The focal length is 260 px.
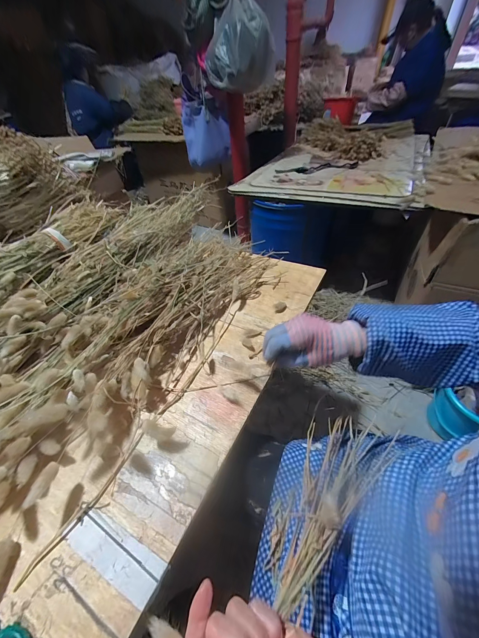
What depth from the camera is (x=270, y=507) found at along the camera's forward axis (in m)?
0.343

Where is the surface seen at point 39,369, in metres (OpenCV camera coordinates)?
(-0.296, 0.076, 0.371)

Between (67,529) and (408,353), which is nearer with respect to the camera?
(67,529)

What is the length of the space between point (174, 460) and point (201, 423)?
56mm

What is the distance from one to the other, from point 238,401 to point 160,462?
128 millimetres

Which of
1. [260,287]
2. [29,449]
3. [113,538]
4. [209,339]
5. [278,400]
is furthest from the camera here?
[278,400]

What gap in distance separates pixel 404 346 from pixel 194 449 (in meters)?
0.306

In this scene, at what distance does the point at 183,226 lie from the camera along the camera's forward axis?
672mm

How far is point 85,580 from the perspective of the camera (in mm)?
245

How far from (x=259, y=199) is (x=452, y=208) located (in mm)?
632

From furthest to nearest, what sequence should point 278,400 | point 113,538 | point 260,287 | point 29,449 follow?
point 278,400, point 260,287, point 29,449, point 113,538

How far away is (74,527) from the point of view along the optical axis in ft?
0.903

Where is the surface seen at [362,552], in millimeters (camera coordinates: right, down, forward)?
(121, 232, 255)

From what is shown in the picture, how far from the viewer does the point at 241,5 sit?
38.94 inches

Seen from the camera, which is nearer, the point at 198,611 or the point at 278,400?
the point at 198,611

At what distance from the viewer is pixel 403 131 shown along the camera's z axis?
154.2 cm

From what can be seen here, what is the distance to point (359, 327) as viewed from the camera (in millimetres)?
380

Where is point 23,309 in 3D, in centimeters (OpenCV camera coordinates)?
(-32.8, -1.2, 38.3)

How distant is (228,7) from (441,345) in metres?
1.386

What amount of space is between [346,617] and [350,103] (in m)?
2.134

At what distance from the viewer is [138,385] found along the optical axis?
34.5 cm

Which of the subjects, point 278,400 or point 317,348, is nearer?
point 317,348

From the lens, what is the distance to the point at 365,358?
36.2 centimetres
